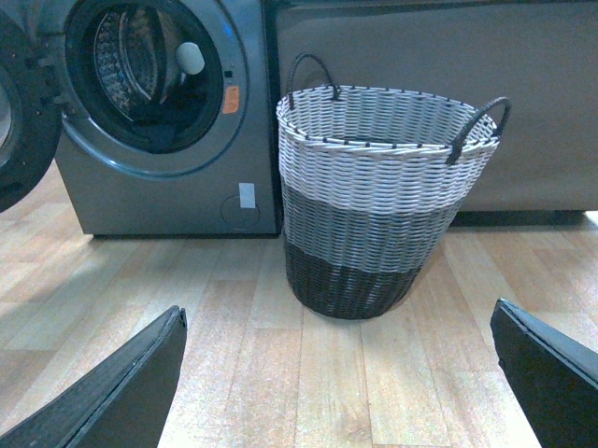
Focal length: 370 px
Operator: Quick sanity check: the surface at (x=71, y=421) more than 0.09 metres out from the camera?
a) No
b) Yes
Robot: a
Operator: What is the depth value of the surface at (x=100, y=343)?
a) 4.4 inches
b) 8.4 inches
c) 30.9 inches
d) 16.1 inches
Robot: c
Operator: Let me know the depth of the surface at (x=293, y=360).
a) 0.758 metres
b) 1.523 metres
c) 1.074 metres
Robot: a
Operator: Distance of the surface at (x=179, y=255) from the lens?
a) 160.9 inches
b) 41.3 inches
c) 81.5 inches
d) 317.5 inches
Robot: b
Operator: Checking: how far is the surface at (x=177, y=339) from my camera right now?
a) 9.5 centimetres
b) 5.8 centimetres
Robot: a
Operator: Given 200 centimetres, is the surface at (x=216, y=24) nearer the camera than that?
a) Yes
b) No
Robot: a
